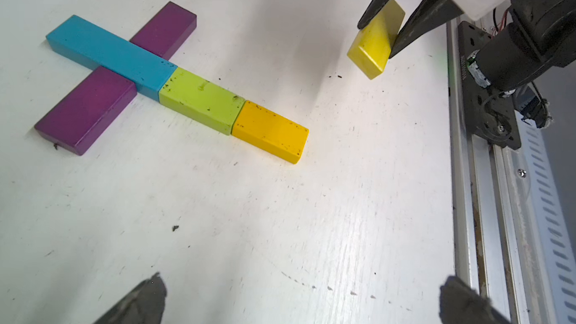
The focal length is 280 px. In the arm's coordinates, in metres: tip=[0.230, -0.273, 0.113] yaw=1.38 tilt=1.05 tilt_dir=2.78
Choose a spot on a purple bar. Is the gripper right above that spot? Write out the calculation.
Purple bar: at (170, 27)
Going straight down, the gripper lands at: (253, 305)
Offset right in the image ≈ -0.095 m
Offset up in the image ≈ 0.199 m
Image right, in the arm's axes = (cos(yaw), sin(yaw)) = (cos(1.38), sin(1.38)) = (0.190, 0.982)
Image up, in the arm's axes = (-sin(yaw), cos(yaw)) = (-0.982, 0.190)
Move = offset right · image right + offset up · image up = -0.095 · (0.190, 0.982) + 0.199 · (-0.982, 0.190) = (-0.213, -0.055) m
Goal = tip + move = (0.230, -0.273) + (-0.213, -0.055) = (0.017, -0.328) m
Length of the move = √((-0.213)² + (-0.055)²) = 0.220 m
Lined up (within 0.02 m)? 0.220 ≥ 0.02, so no
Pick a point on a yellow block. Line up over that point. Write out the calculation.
Yellow block: at (262, 127)
Going straight down, the gripper lands at: (253, 305)
Offset right in the image ≈ -0.006 m (measured in the arm's xy plane; from this camera angle, the point appears right of the landing spot)
Offset up in the image ≈ 0.117 m
Image right, in the arm's axes = (cos(yaw), sin(yaw)) = (cos(1.38), sin(1.38)) = (0.190, 0.982)
Image up, in the arm's axes = (-sin(yaw), cos(yaw)) = (-0.982, 0.190)
Move = offset right · image right + offset up · image up = -0.006 · (0.190, 0.982) + 0.117 · (-0.982, 0.190) = (-0.116, 0.016) m
Goal = tip + move = (0.230, -0.273) + (-0.116, 0.016) = (0.114, -0.257) m
Length of the move = √((-0.116)² + 0.016²) = 0.117 m
Lined up to begin with (within 0.02 m)? 0.117 ≥ 0.02, so no
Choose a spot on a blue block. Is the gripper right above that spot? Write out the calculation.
Blue block: at (80, 41)
Going straight down, the gripper lands at: (253, 305)
Offset right in the image ≈ -0.151 m
Offset up in the image ≈ 0.161 m
Image right, in the arm's axes = (cos(yaw), sin(yaw)) = (cos(1.38), sin(1.38)) = (0.190, 0.982)
Image up, in the arm's axes = (-sin(yaw), cos(yaw)) = (-0.982, 0.190)
Move = offset right · image right + offset up · image up = -0.151 · (0.190, 0.982) + 0.161 · (-0.982, 0.190) = (-0.187, -0.118) m
Goal = tip + move = (0.230, -0.273) + (-0.187, -0.118) = (0.043, -0.391) m
Length of the move = √((-0.187)² + (-0.118)²) = 0.221 m
Lined up (within 0.02 m)? 0.221 ≥ 0.02, so no
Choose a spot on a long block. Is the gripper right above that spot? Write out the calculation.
Long block: at (192, 96)
Going straight down, the gripper lands at: (253, 305)
Offset right in the image ≈ -0.063 m
Offset up in the image ≈ 0.133 m
Image right, in the arm's axes = (cos(yaw), sin(yaw)) = (cos(1.38), sin(1.38)) = (0.190, 0.982)
Image up, in the arm's axes = (-sin(yaw), cos(yaw)) = (-0.982, 0.190)
Move = offset right · image right + offset up · image up = -0.063 · (0.190, 0.982) + 0.133 · (-0.982, 0.190) = (-0.143, -0.037) m
Goal = tip + move = (0.230, -0.273) + (-0.143, -0.037) = (0.087, -0.310) m
Length of the move = √((-0.143)² + (-0.037)²) = 0.148 m
Lined up (within 0.02 m)? 0.148 ≥ 0.02, so no
